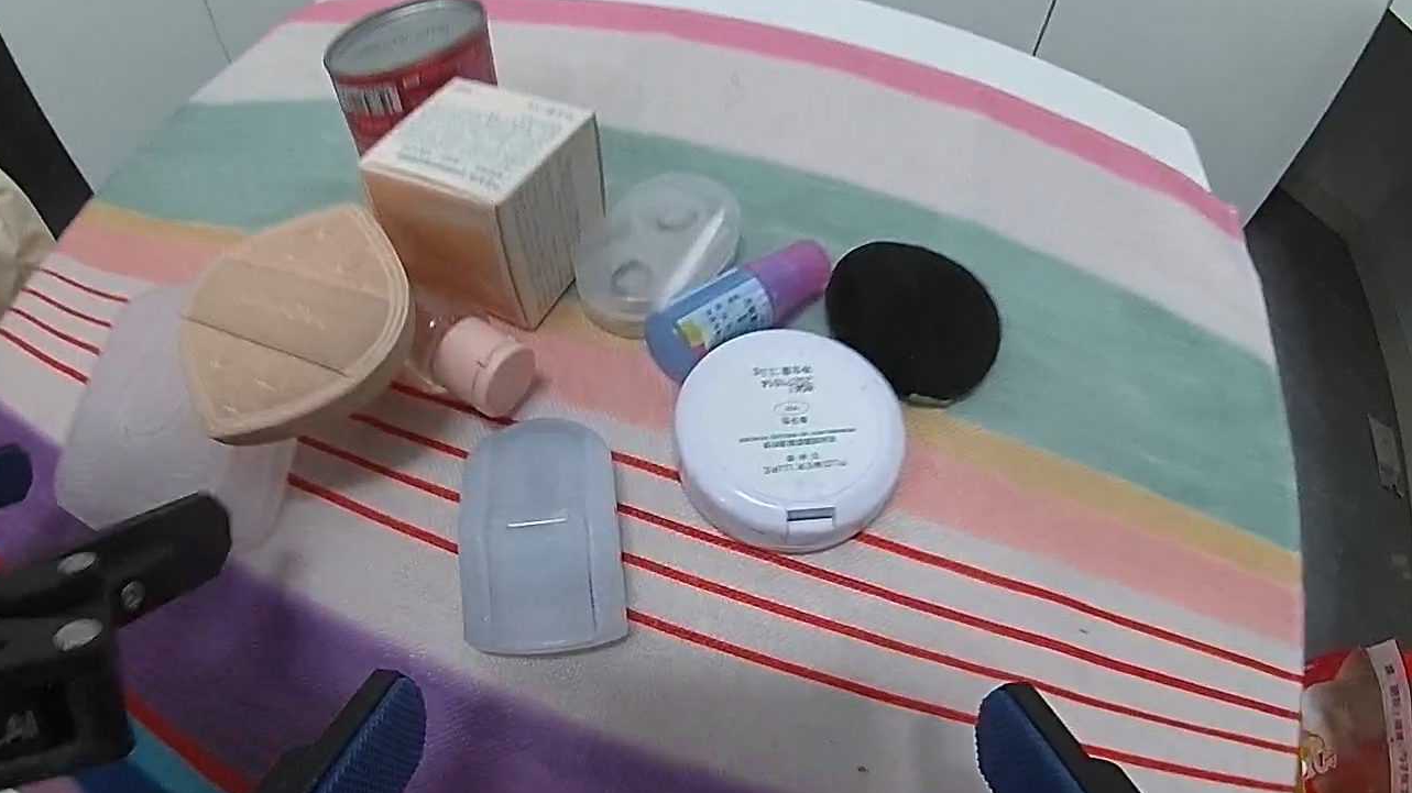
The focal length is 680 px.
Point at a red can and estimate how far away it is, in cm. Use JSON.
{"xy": [394, 55], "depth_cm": 16.2}
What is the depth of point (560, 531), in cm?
14.8
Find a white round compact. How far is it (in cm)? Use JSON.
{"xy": [786, 428], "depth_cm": 15.9}
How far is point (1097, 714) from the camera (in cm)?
14.7
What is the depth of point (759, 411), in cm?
16.1
